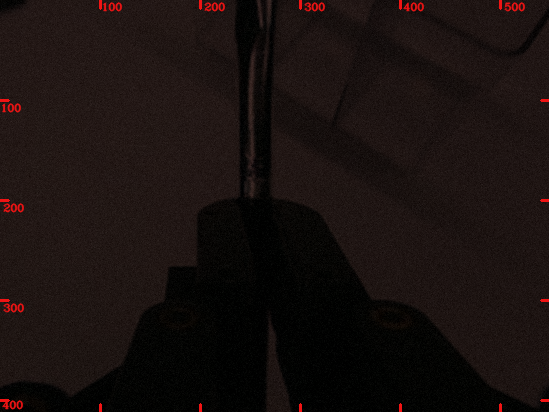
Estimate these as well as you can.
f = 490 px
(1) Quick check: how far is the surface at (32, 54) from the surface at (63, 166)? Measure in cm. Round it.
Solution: 7 centimeters
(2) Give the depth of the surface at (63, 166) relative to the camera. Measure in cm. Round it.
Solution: 22 centimeters
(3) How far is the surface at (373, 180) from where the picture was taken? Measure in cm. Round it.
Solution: 22 centimeters
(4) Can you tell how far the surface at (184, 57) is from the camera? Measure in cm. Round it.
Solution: 24 centimeters
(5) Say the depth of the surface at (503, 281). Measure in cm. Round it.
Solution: 21 centimeters
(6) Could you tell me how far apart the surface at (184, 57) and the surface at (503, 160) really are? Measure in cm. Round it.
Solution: 15 centimeters
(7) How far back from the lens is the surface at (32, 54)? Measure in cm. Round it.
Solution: 23 centimeters
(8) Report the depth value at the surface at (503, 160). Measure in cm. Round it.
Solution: 23 centimeters
